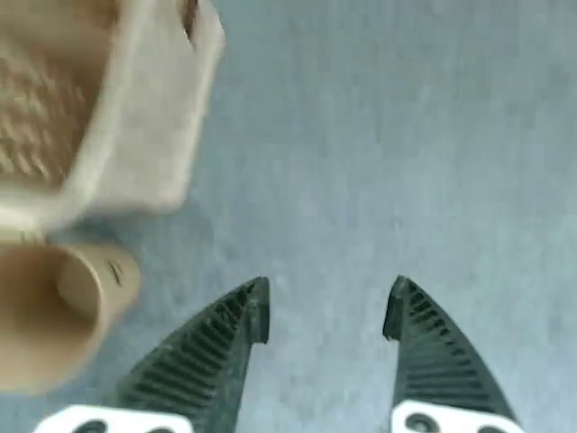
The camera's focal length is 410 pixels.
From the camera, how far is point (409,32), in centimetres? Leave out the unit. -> 30.0
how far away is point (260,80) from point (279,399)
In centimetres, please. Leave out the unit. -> 22.6
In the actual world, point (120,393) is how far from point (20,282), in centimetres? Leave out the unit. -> 20.7
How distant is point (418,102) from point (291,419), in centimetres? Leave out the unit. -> 24.4
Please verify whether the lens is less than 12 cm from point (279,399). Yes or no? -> No.
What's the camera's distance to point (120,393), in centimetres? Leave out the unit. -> 8.1
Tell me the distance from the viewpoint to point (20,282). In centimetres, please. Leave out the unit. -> 24.2
